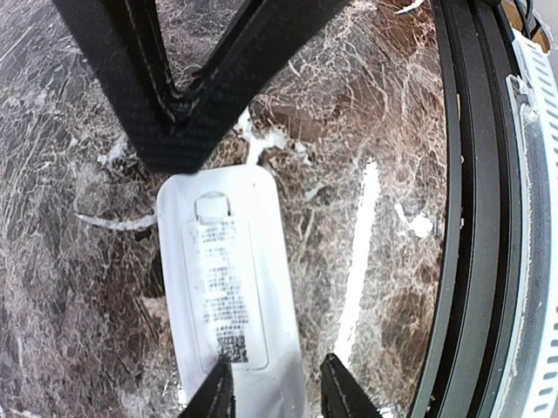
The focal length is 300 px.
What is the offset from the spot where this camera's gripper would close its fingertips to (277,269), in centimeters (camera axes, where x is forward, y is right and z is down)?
(1.6, 0.0, -3.2)

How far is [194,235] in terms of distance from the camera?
10.5 centimetres

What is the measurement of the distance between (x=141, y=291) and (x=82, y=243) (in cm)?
4.0

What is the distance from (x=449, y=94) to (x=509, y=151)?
0.053 m

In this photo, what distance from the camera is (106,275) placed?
123 mm

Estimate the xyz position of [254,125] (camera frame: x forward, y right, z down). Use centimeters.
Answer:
(13.9, -0.8, -4.0)

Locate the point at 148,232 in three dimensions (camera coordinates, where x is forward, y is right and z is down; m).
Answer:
(0.128, -0.056, 0.010)

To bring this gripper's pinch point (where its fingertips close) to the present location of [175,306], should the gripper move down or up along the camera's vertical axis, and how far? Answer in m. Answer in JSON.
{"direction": "up", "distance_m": 0.019}

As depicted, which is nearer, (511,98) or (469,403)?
(469,403)

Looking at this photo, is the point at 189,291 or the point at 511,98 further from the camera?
the point at 511,98

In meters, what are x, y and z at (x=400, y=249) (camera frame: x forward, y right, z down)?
(0.129, 0.060, 0.018)

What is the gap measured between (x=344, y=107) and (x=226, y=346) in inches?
4.80

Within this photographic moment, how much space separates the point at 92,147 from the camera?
0.445ft

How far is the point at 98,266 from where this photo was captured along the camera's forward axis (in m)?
0.123

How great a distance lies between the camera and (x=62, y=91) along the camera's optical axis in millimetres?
143

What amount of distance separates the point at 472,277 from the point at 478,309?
0.058 ft

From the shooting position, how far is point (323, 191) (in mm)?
133

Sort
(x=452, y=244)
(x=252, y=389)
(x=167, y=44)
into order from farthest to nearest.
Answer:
(x=167, y=44)
(x=452, y=244)
(x=252, y=389)

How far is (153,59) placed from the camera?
61 mm

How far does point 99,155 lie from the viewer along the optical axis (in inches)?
5.31

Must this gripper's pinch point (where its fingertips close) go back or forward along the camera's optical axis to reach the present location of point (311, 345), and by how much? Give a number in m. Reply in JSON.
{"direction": "forward", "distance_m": 0.027}

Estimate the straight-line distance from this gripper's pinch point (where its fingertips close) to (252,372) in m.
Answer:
0.011

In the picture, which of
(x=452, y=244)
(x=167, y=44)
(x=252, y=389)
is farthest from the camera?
(x=167, y=44)

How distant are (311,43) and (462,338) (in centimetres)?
17.8

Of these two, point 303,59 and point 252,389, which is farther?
point 303,59

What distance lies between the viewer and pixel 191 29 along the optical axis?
153 millimetres

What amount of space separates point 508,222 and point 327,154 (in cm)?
11.3
